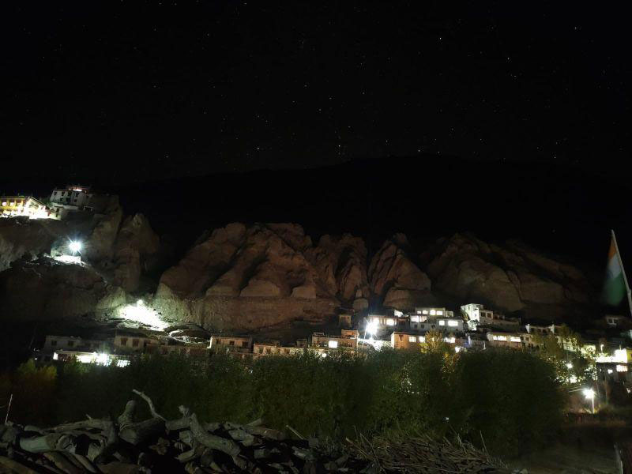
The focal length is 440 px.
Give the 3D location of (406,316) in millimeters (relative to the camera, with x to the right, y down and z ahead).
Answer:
(16118, 14147, 78125)

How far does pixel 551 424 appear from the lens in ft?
120

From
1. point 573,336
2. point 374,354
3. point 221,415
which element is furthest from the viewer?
point 573,336

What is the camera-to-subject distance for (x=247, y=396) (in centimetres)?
2895

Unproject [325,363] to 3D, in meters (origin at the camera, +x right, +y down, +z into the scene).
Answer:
(0.67, 9.36, 32.56)

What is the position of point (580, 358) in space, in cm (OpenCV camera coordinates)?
(3684, 1691, 6112)

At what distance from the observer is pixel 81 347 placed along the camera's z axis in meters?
56.8

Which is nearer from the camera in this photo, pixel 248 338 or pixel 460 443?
pixel 460 443

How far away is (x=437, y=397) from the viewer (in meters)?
32.0

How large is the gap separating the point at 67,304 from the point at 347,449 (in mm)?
70742

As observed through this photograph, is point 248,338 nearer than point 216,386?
No

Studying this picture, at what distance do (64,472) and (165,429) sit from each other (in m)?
2.38

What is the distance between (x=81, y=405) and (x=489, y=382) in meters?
30.3

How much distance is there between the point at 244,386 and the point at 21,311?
177 feet

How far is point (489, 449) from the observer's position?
32.5 meters

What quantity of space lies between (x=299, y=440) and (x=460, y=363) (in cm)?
3029

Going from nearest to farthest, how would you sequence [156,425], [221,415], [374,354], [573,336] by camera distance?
[156,425] < [221,415] < [374,354] < [573,336]

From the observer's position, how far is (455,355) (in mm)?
48031

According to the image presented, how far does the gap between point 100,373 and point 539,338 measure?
200 feet

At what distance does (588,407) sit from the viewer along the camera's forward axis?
2121 inches

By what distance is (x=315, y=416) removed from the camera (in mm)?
30062

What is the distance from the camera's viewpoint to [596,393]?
5575 centimetres

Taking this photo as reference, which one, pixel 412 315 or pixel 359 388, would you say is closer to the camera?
pixel 359 388
